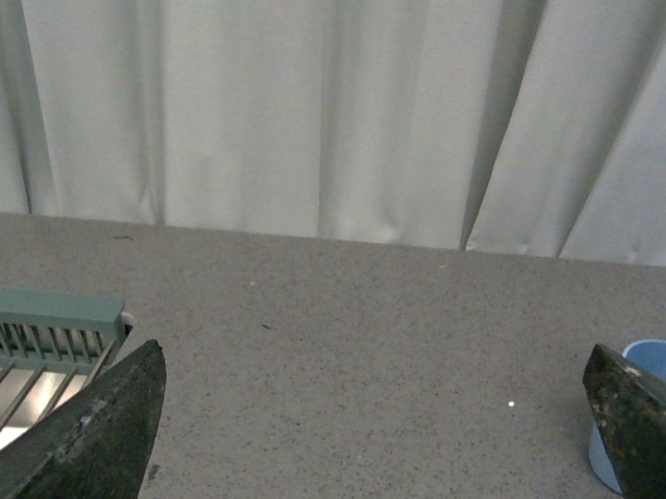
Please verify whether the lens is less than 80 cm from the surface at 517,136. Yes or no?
yes
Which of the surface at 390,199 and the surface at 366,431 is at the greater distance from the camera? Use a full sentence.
Of the surface at 390,199 and the surface at 366,431, the more distant from the viewpoint is the surface at 390,199.
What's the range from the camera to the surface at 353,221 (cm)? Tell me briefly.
The scene depth at the surface at 353,221 is 64.9 cm.
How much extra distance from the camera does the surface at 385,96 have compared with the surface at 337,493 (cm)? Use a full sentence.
In this image, the surface at 385,96 is behind the surface at 337,493 by roughly 19.9 cm.
